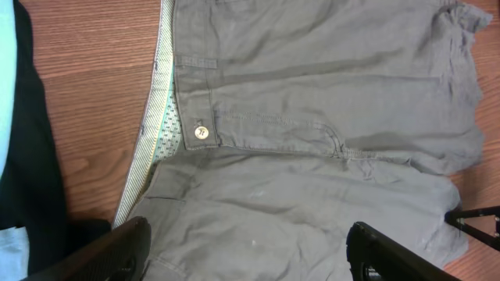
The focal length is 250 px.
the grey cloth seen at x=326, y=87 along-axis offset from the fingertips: 28 centimeters.
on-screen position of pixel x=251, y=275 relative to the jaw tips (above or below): Below.
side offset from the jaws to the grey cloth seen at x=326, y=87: Right 11 centimeters.
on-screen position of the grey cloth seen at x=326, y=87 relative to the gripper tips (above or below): Above.
